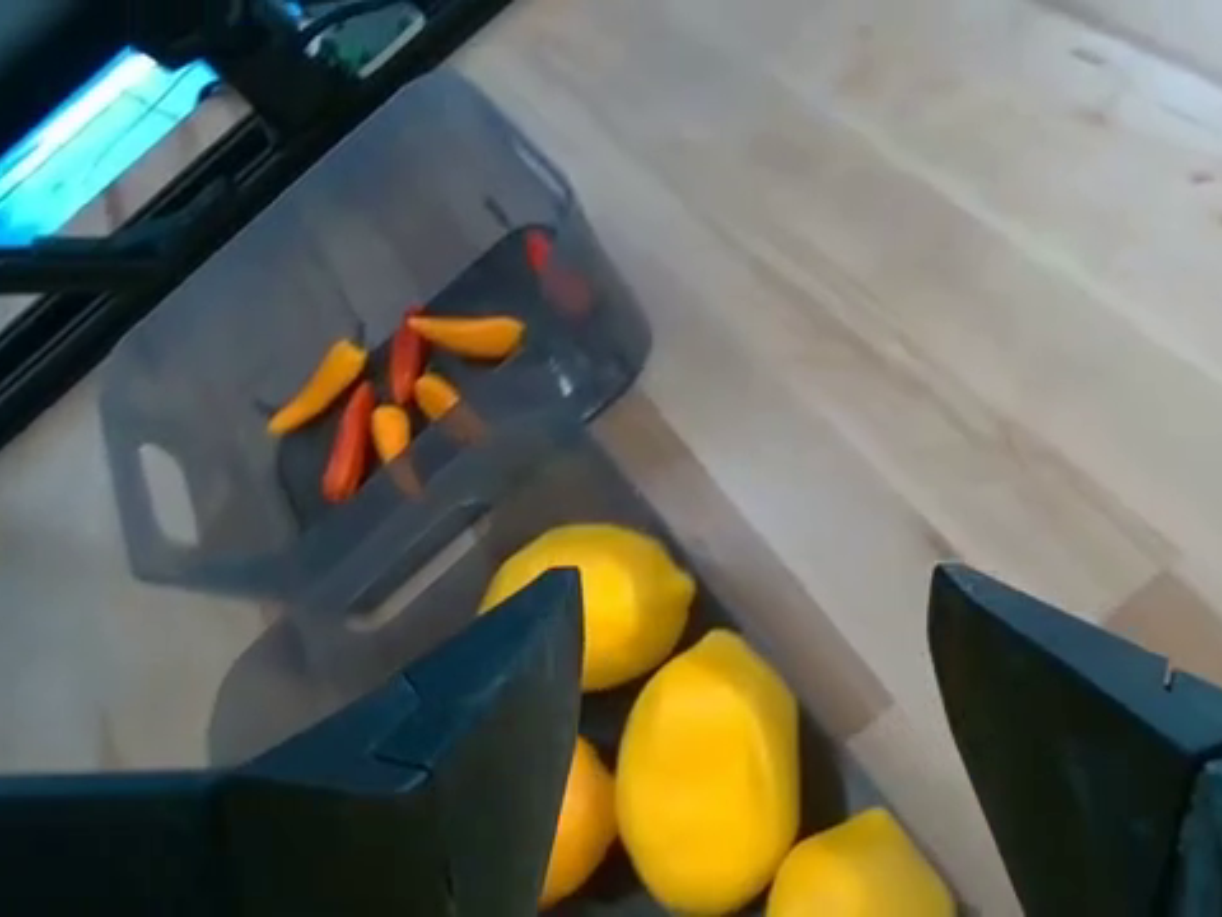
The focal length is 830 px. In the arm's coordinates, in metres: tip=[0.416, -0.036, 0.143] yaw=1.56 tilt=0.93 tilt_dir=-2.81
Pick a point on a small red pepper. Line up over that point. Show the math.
Small red pepper: at (406, 365)
Where the gripper would land: (954, 765)
Gap right in the image ≈ -0.209 m
Gap up in the image ≈ 0.177 m
Image right, in the arm's axes = (cos(yaw), sin(yaw)) = (cos(1.56), sin(1.56)) = (0.011, 1.000)
Image up, in the arm's axes = (-sin(yaw), cos(yaw)) = (-1.000, 0.011)
Move = gap right × image right + gap up × image up = -0.209 × (0.011, 1.000) + 0.177 × (-1.000, 0.011) = (-0.179, -0.207) m
Goal = tip + move = (0.416, -0.036) + (-0.179, -0.207) = (0.237, -0.243) m
Length of the move = √((-0.179)² + (-0.207)²) = 0.274 m
Already lined up (within 0.02 m)? 0.274 ≥ 0.02, so no
